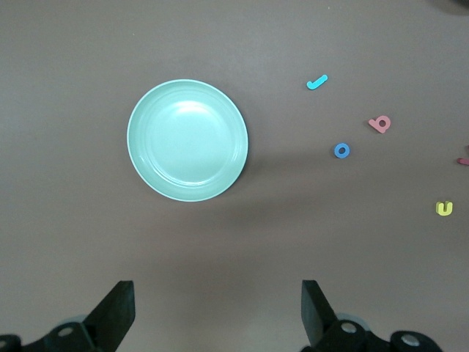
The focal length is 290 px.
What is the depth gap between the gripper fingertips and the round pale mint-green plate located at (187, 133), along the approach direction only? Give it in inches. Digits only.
12.6
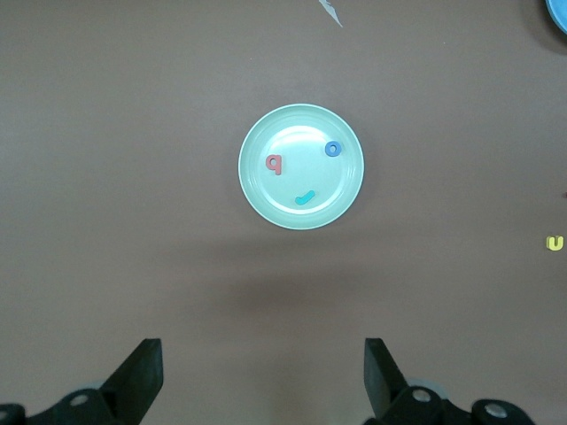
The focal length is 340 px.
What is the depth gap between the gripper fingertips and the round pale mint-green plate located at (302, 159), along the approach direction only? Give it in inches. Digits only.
16.1
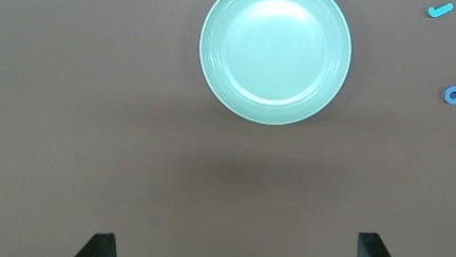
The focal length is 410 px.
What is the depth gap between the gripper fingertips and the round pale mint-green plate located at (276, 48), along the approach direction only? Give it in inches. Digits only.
15.7
